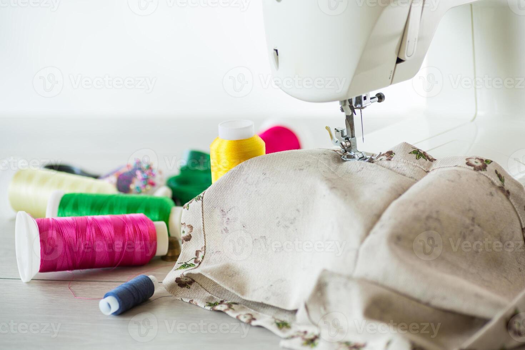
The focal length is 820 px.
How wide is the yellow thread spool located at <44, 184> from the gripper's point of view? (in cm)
The yellow thread spool located at <44, 184>: about 3.4 cm.
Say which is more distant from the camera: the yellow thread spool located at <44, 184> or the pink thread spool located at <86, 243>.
The yellow thread spool is deeper.
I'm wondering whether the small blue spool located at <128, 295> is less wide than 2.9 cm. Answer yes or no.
yes
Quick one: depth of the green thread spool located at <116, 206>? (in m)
Maybe 0.536 m.
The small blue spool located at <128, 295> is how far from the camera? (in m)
That's 0.440 m.
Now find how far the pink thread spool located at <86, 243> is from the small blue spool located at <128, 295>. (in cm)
Around 6.0 cm.
